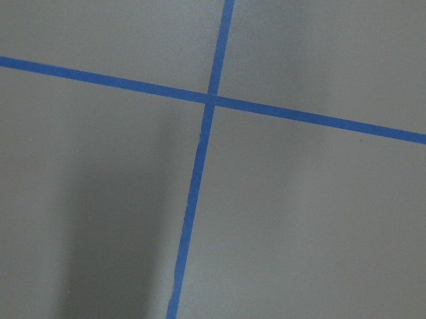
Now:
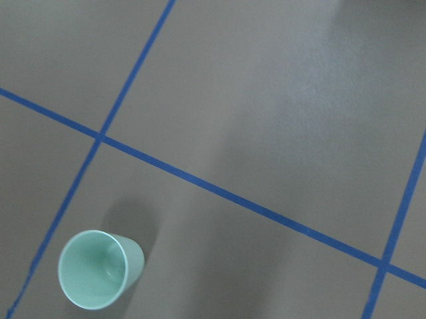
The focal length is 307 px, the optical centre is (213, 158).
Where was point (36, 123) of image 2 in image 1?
out of view
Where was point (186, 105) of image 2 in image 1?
out of view
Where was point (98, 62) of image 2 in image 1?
out of view
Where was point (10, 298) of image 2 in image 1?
out of view
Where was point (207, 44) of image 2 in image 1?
out of view
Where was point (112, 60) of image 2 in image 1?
out of view
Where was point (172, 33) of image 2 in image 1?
out of view
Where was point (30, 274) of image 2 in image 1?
out of view
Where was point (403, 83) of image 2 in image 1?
out of view
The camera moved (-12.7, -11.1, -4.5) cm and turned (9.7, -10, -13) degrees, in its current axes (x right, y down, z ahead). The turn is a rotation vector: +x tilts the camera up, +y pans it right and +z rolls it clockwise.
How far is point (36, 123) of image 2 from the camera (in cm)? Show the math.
In image 1: out of view, so can't triangulate
Depth by eye ~ 43.7 cm
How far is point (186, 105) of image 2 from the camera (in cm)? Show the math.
In image 1: out of view, so can't triangulate
Depth by eye ~ 42.0 cm
